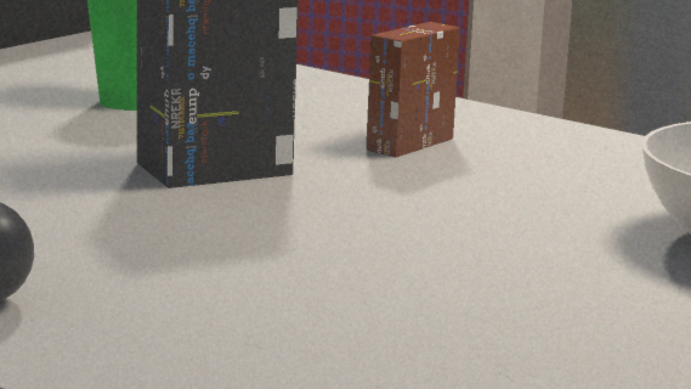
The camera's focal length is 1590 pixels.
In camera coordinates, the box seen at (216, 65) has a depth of 107.8cm.
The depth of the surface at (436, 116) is 121.1cm.
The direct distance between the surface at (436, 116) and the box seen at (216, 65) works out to 20.7cm.
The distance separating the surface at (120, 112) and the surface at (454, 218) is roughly 34.8cm.
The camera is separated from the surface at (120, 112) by 127.6cm.
